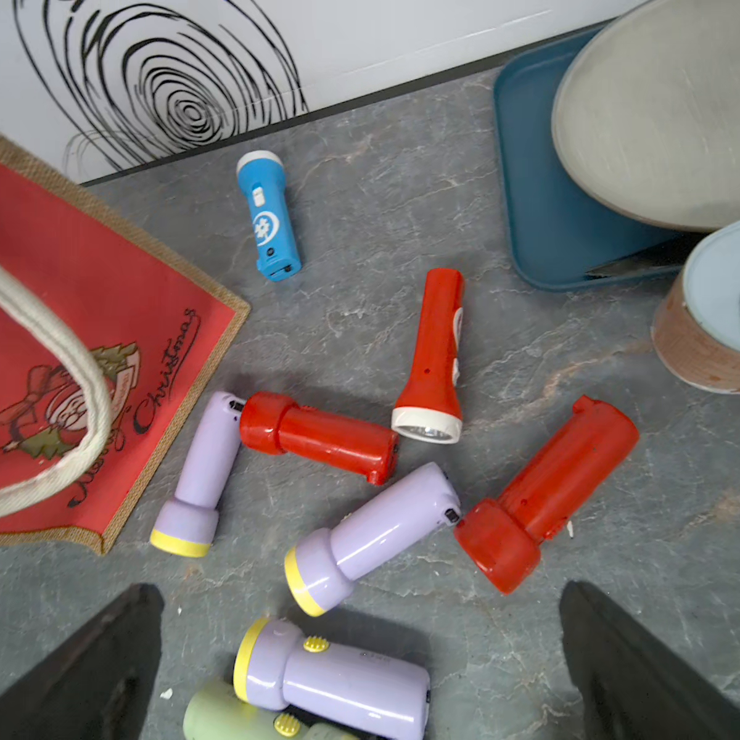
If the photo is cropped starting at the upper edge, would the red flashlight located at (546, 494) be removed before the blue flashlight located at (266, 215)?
No

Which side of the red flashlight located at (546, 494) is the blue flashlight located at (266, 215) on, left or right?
Left

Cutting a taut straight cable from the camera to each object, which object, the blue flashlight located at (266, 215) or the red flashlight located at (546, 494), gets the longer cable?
The blue flashlight

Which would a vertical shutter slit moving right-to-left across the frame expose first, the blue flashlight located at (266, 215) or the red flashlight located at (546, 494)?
The red flashlight

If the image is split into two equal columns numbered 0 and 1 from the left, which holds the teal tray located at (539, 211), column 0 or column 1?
Column 1

